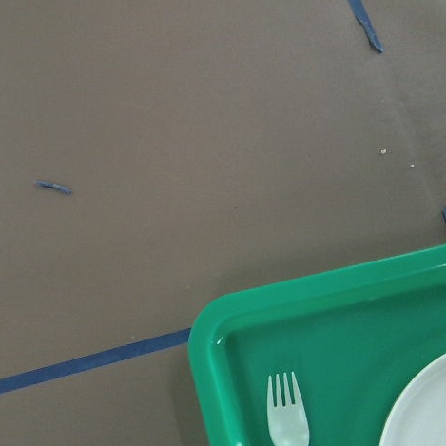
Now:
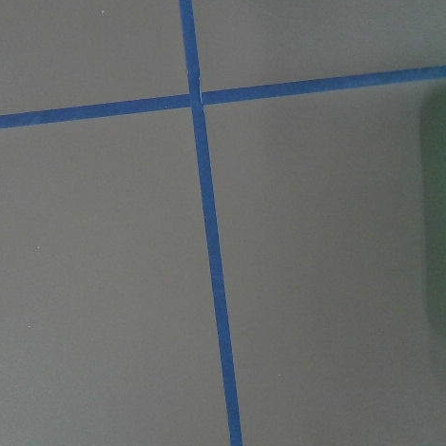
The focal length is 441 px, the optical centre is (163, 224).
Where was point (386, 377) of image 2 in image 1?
out of view
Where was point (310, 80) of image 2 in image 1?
[42, 368]
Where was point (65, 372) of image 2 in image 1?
out of view
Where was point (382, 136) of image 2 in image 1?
[130, 420]
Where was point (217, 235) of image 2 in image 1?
out of view
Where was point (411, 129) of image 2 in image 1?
[161, 408]
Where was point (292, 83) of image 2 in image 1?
[23, 374]
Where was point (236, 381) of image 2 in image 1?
out of view
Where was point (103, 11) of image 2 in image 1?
out of view
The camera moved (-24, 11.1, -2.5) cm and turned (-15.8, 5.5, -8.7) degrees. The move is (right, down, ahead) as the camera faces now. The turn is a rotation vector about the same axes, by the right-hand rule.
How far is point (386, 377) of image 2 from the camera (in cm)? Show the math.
Match in image 1: out of view, so can't triangulate
Depth: about 36.5 cm
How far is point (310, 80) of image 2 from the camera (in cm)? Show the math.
Match in image 1: (42, 368)
Lens distortion: small
With the camera's turn undone = (42, 368) rotated by (15.8, -5.5, 8.7) degrees = (-10, 222)
Shift in x = -10 - 310 = -320 px
Pixels from centre = -10 - 163 = -173 px
Depth = (focal length * move right - pixels from centre * move ahead) / shift = (441 * (-24) - (-173) * (-2.5)) / (-320) = (-10584 - 432.5) / (-320) = -11016.5 / (-320) = 34.4 cm
